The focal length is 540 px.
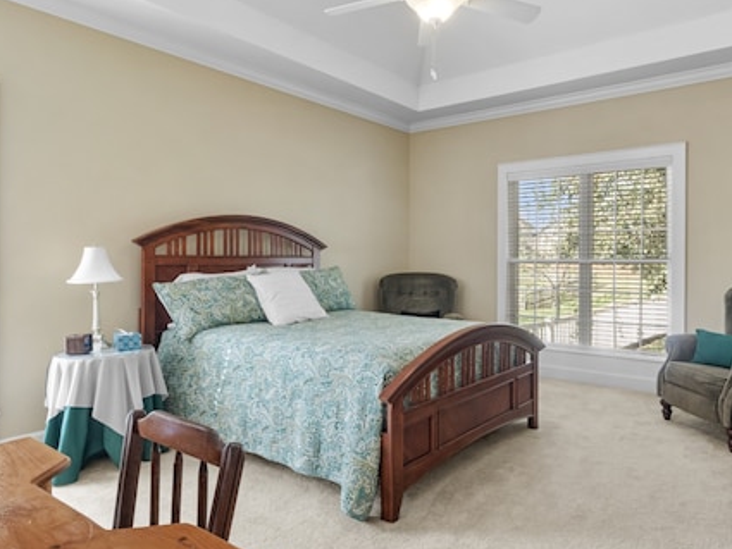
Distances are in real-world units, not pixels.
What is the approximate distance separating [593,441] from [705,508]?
0.96m

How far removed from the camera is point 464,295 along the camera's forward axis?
232 inches

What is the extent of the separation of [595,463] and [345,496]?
1.55 meters

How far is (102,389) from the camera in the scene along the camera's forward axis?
124 inches

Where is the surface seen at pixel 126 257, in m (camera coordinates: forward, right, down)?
(3.92, -1.68, -0.12)

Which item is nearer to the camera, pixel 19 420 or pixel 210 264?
pixel 19 420

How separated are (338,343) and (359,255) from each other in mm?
2804

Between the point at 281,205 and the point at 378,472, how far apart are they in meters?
3.01

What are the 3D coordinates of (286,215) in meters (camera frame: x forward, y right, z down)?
(5.00, -0.72, -0.54)

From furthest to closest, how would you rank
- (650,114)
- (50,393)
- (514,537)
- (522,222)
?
(522,222)
(650,114)
(50,393)
(514,537)

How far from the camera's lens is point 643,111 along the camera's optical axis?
4654mm

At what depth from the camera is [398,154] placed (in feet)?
20.4

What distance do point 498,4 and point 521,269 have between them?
314 cm

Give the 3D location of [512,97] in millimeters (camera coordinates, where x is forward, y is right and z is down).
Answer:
(5132, 1433, -1728)

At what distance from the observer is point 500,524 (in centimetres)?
242

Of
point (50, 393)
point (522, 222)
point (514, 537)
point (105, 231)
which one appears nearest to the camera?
point (514, 537)

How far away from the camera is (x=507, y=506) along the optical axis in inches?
102

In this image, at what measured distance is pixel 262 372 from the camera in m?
3.05

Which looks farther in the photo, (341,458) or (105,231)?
(105,231)

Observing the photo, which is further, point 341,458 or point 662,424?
point 662,424

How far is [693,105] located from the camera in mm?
4405

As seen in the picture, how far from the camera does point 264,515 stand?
2.59 metres

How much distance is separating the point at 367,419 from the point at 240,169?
9.27 ft
